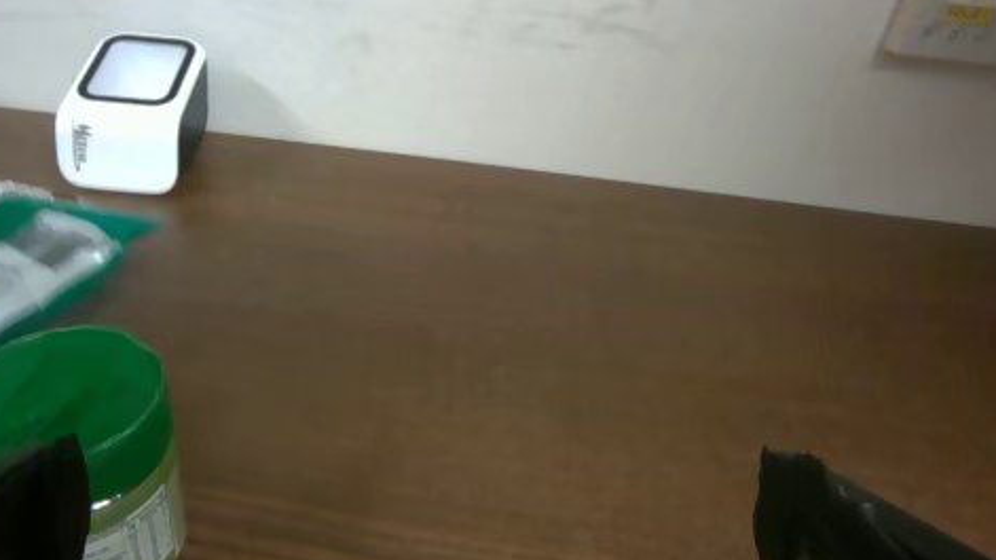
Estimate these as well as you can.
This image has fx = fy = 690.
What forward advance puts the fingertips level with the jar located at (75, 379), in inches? around 4.5 inches
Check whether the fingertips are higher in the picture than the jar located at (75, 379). no
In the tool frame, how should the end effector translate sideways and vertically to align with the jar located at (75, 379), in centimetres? 11.0 centimetres to the left, 6.6 centimetres down
